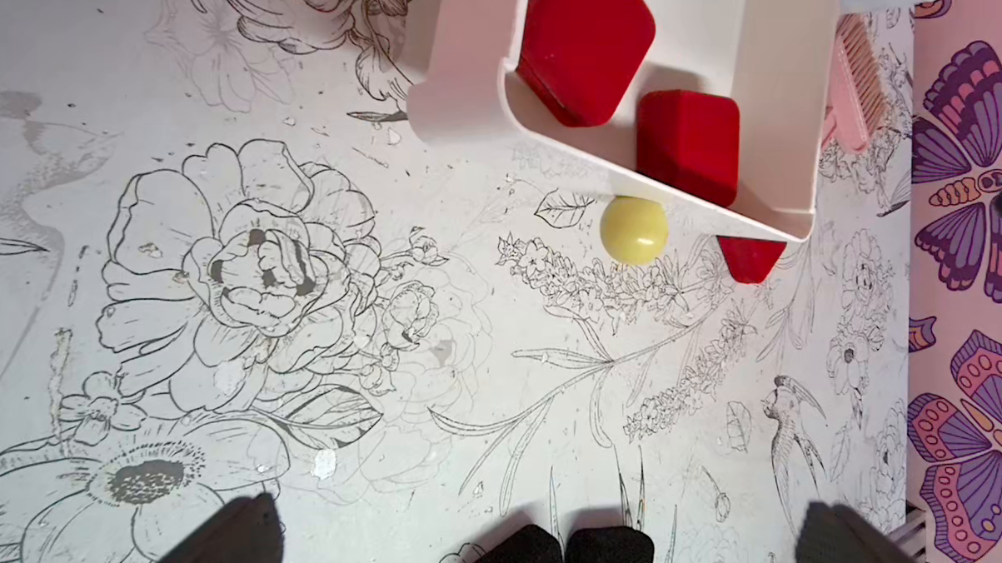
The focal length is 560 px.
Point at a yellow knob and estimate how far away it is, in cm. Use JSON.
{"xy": [633, 230], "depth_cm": 23.2}
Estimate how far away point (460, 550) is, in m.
0.295
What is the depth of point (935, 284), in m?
0.724
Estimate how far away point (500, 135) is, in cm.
17.0
